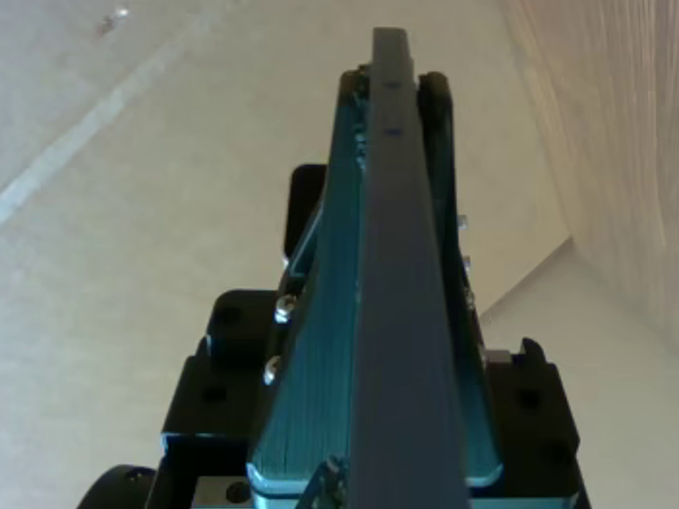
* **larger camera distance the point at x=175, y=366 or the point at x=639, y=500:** the point at x=639, y=500
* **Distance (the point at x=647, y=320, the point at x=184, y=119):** 68.1 centimeters
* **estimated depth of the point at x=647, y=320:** 82.7 centimeters
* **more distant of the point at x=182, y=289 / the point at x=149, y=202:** the point at x=182, y=289
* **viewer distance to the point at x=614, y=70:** 41.8 centimeters
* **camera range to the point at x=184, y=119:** 44.1 centimeters
